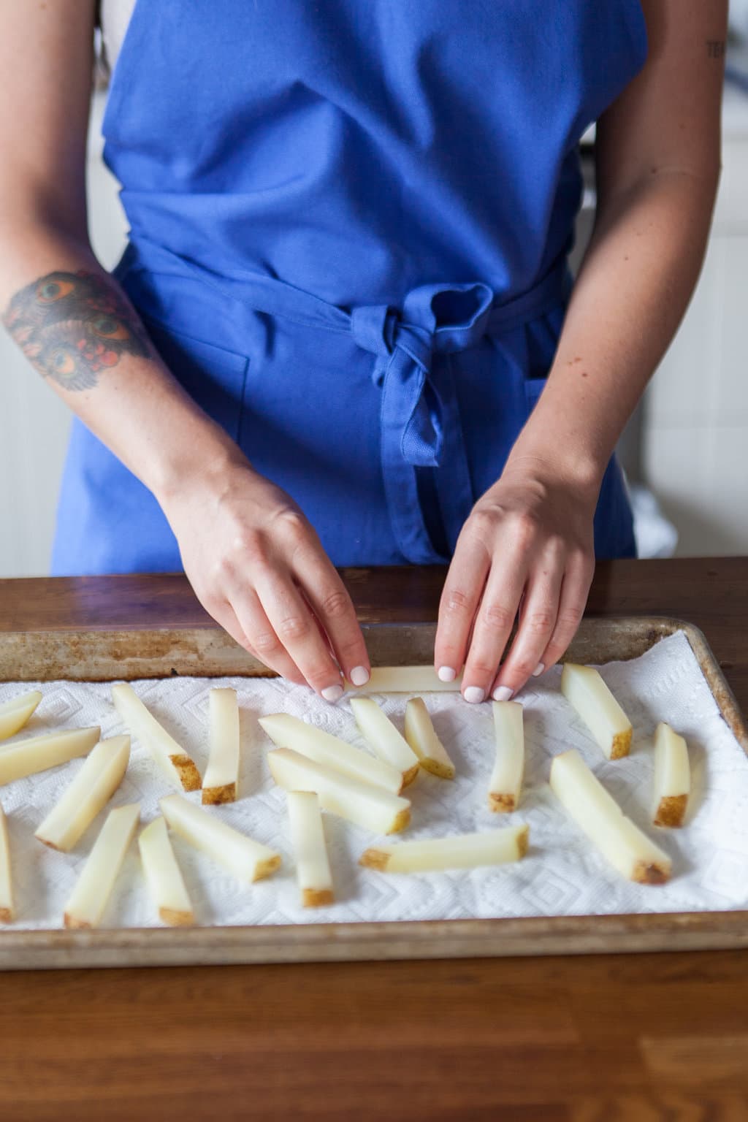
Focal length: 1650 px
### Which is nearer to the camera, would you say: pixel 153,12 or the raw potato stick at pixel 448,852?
The closer one is the raw potato stick at pixel 448,852.

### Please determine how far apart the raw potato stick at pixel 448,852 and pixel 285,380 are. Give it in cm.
37.8 cm

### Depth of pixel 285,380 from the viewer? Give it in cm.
It's roughly 108.2 cm from the lens.

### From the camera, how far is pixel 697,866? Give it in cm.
Looks like 83.3 cm.

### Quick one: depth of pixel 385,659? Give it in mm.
Its depth is about 1006 mm.

